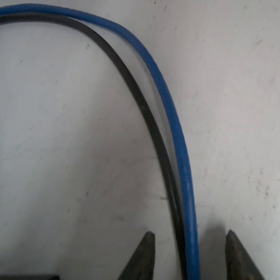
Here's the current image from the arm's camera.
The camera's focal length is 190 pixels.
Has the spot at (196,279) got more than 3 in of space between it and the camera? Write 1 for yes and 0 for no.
1
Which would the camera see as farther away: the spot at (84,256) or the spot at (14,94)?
The spot at (14,94).
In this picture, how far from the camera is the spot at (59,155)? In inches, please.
6.0 in.
